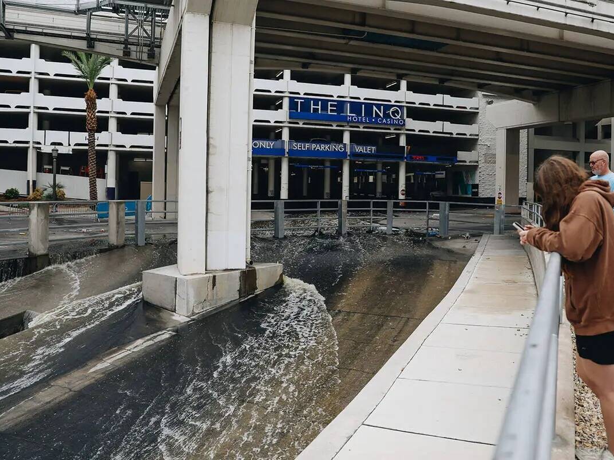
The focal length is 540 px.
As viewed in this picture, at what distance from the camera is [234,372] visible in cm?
589

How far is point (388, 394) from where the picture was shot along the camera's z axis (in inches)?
179

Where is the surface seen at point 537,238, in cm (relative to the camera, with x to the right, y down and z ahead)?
(132, 5, 308)

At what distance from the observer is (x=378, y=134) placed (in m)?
46.9

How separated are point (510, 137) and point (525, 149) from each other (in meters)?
13.0

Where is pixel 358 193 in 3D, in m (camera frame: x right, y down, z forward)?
(4.63, -3.26, 48.12)

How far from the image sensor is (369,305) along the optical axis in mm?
8648

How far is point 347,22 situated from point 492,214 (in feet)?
67.2

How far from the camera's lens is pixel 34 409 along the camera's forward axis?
518 centimetres

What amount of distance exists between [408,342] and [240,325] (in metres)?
2.62

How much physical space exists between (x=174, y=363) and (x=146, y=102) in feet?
134

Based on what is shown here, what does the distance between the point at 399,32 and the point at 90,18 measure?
10.3 metres

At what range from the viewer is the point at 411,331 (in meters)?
7.16

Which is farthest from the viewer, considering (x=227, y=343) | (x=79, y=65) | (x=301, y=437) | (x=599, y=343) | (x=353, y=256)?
(x=79, y=65)

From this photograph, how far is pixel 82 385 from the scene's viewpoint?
572 cm

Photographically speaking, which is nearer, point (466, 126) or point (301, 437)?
point (301, 437)

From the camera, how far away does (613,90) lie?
22.6 metres

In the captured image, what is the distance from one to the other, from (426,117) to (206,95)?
42029 millimetres

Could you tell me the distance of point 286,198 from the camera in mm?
42157

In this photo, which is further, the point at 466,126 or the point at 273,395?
the point at 466,126

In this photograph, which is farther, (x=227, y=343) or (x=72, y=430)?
(x=227, y=343)

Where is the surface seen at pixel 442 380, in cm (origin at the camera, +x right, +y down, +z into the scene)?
(121, 135, 482)

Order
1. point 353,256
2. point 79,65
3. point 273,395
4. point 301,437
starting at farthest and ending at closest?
1. point 79,65
2. point 353,256
3. point 273,395
4. point 301,437
